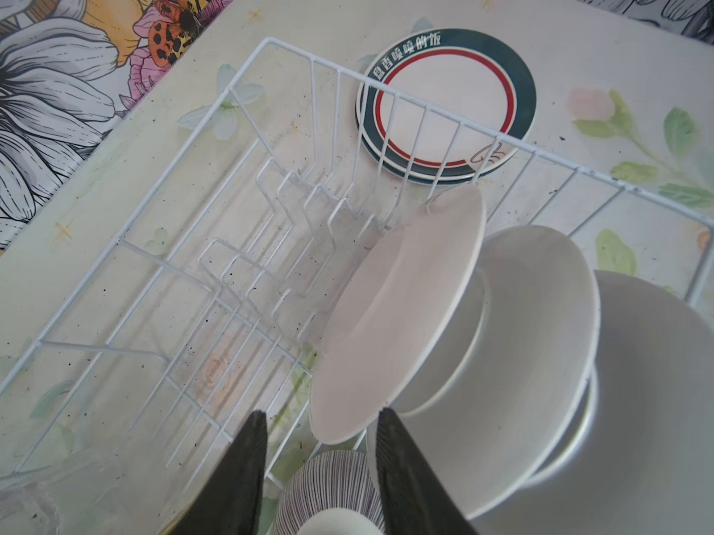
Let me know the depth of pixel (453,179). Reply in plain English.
I'd estimate 0.304 m.
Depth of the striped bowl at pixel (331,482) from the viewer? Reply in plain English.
About 0.211 m.
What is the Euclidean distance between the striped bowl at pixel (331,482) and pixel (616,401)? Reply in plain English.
Close to 0.168 m.
